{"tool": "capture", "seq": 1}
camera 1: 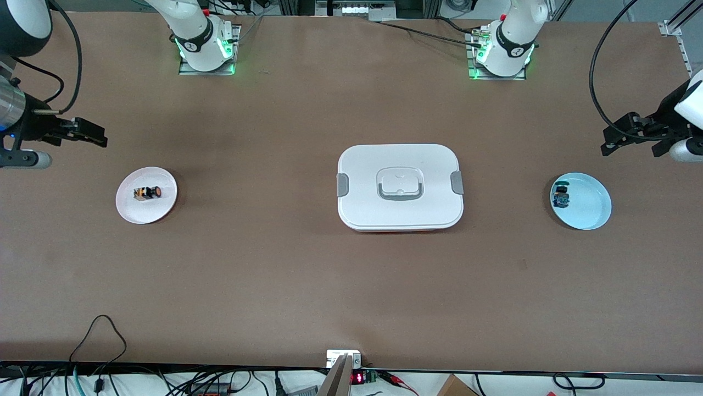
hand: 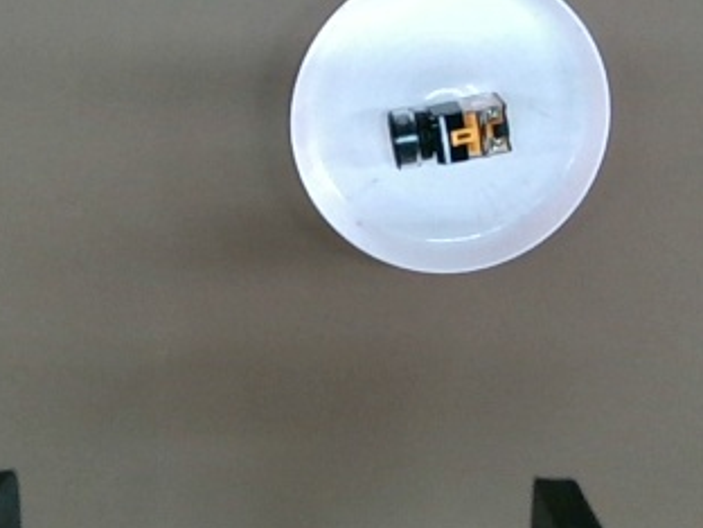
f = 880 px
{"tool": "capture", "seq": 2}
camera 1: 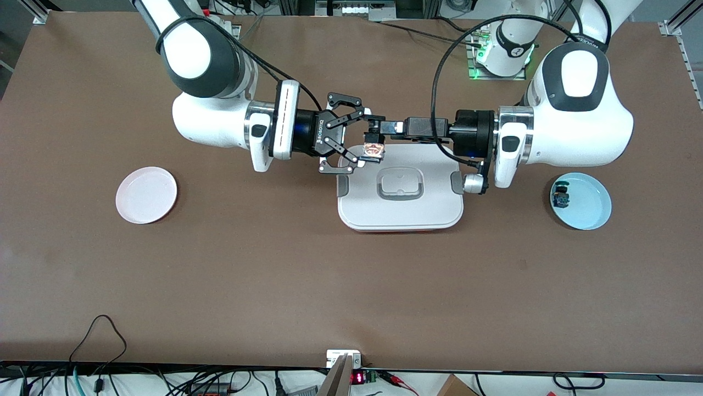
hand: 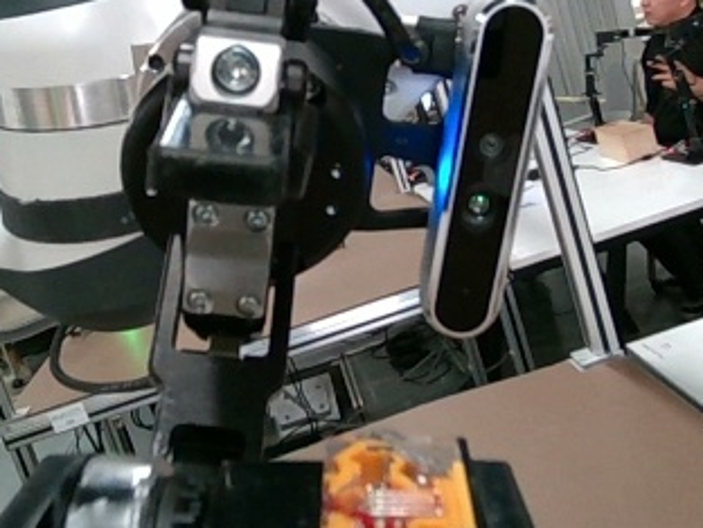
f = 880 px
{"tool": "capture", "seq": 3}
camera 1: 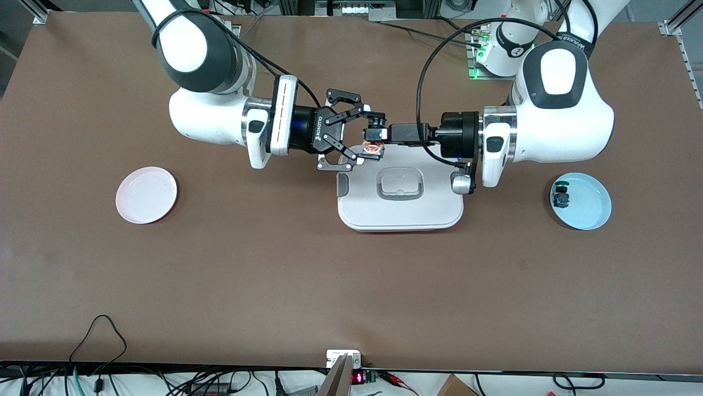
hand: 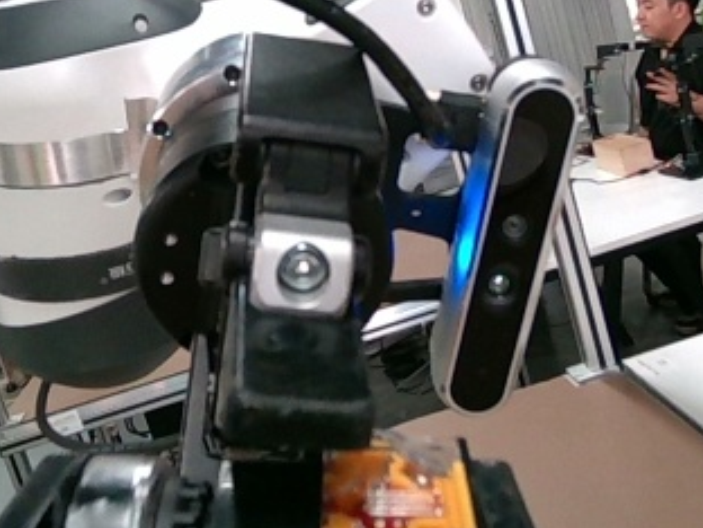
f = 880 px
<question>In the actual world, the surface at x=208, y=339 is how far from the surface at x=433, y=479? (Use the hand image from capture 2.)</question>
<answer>Just about 11.3 centimetres.</answer>
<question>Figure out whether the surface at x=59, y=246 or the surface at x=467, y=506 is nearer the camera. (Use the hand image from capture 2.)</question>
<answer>The surface at x=467, y=506 sits closer.</answer>
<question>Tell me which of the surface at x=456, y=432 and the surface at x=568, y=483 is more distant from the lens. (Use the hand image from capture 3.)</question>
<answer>I'd go with the surface at x=456, y=432.</answer>
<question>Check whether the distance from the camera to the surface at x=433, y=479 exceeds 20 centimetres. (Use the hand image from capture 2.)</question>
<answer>No</answer>
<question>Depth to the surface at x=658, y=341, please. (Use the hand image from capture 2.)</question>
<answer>135.4 centimetres or so.</answer>
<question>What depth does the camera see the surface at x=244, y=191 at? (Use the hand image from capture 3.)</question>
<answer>Looks like 17.9 centimetres.</answer>
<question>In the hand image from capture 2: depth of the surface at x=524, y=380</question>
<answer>Roughly 138.3 centimetres.</answer>
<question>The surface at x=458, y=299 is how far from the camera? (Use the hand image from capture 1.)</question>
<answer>It's 56.4 centimetres away.</answer>
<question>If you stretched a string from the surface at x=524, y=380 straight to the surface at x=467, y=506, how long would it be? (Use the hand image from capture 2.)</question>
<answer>Best guess: 127.8 centimetres.</answer>
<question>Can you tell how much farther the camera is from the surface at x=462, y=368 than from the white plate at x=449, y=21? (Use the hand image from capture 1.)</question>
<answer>It's 8.9 centimetres farther away.</answer>
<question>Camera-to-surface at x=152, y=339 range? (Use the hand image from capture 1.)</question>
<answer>Looks like 56.7 centimetres.</answer>
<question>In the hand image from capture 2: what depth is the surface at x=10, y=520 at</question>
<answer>Roughly 13.4 centimetres.</answer>
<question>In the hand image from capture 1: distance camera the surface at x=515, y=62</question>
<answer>I'd say 50.5 centimetres.</answer>
